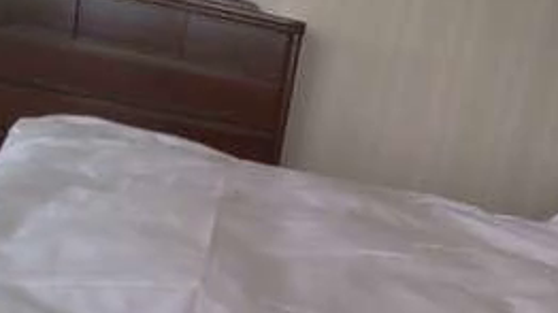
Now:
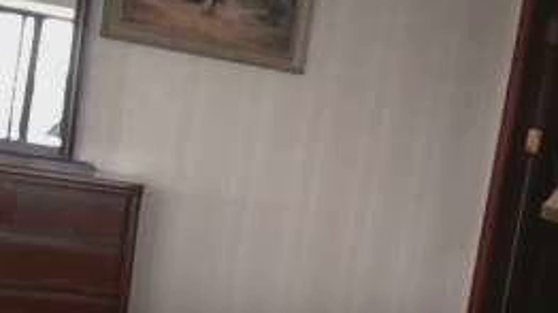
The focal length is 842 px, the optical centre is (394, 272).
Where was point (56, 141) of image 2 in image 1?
out of view
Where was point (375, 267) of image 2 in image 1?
[524, 131]
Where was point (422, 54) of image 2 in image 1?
out of view
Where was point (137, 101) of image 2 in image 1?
out of view
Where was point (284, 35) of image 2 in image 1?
out of view
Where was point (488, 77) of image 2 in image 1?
out of view
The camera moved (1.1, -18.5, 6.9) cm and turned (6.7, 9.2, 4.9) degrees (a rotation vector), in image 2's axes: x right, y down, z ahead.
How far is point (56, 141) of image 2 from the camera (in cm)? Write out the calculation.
Match in image 1: out of view, so can't triangulate
Depth ≈ 313.6 cm
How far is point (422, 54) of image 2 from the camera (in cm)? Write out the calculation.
Match in image 1: out of view, so can't triangulate
Depth ≈ 364.1 cm
